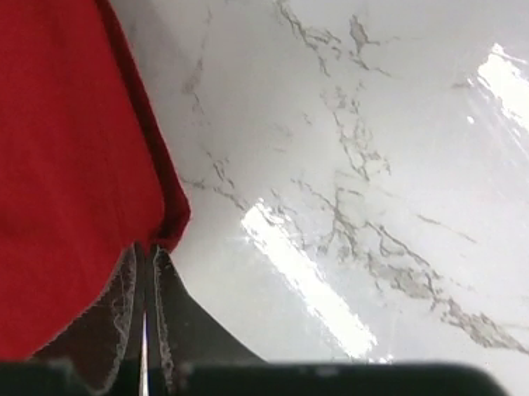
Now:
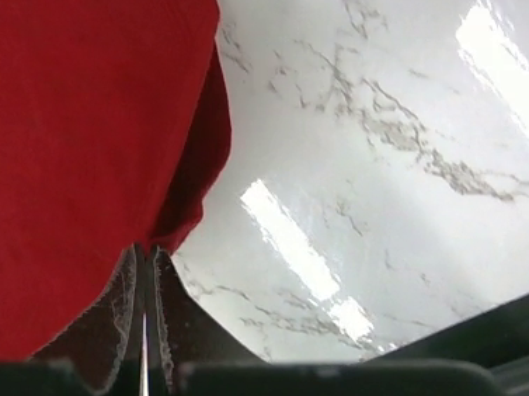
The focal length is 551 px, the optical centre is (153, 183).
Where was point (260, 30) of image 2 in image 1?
[255, 167]
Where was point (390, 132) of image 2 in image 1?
[401, 278]
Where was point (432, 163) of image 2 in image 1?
[449, 313]
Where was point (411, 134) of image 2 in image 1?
[424, 281]
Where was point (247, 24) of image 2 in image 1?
[241, 161]
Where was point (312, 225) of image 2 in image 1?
hidden
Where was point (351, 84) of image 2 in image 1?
[355, 227]
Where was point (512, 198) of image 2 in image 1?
out of view
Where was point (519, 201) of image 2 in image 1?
out of view
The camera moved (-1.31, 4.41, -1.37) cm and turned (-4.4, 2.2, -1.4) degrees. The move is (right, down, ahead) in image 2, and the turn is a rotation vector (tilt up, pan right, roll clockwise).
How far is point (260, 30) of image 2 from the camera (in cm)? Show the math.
Same point in image 1: (255, 167)
Lens distortion: small
Without the rotation = (255, 167) rotated by (4.4, -2.2, 1.4) degrees = (235, 127)
Parallax in y = 127 − 30 = 97 px
Pixels from centre = 127 − 183 = -56 px
Depth = (focal length × move down − pixels from centre × move ahead) ÷ parallax = (551 × 4.41 − (-56) × (-1.37)) ÷ 97 = (2429.91 − 76.72) ÷ 97 = 2353.19 ÷ 97 = 24.3 cm
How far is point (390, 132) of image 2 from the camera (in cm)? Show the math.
Same point in image 1: (401, 278)
Lens distortion: small
Without the rotation = (401, 278) rotated by (4.4, -2.2, 1.4) degrees = (372, 239)
Parallax in y = 239 − 132 = 107 px
Pixels from centre = 239 − 183 = 56 px
Depth = (focal length × move down − pixels from centre × move ahead) ÷ parallax = (551 × 4.41 − 56 × (-1.37)) ÷ 107 = (2429.91 − (-76.72)) ÷ 107 = 2506.63 ÷ 107 = 23.4 cm
